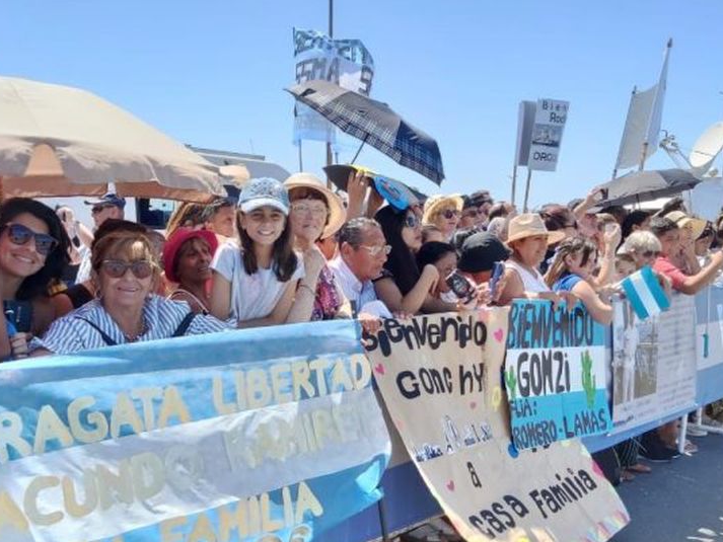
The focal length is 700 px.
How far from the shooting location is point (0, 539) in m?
1.96

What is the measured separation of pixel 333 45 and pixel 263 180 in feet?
28.2

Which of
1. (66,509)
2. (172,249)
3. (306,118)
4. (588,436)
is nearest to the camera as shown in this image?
(66,509)

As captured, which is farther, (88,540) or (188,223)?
(188,223)

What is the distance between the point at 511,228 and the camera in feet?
15.4

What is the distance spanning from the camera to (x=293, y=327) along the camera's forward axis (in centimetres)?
294

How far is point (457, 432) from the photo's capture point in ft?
11.7

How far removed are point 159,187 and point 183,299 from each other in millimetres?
1451

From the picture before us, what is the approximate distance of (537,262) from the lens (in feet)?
15.5

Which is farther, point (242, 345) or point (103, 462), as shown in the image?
point (242, 345)

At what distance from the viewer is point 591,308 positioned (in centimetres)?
456

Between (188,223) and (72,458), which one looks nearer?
(72,458)

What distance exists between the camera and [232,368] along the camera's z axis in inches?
104

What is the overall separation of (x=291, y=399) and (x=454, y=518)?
3.40ft

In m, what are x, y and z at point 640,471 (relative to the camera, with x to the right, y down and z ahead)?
(2.23, 1.61, 5.66)

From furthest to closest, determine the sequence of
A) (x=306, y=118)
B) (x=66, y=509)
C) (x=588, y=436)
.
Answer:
(x=306, y=118) → (x=588, y=436) → (x=66, y=509)

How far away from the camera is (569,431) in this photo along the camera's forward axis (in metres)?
4.31

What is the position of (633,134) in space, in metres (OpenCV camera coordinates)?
(4.79, -2.41, 12.78)

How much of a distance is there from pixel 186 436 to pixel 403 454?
4.31 feet

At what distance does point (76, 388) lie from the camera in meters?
2.21

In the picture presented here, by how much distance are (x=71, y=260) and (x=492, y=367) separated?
7.37ft

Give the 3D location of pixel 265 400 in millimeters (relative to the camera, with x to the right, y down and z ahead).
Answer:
(-382, 514, 2739)

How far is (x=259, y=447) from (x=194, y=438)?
29cm
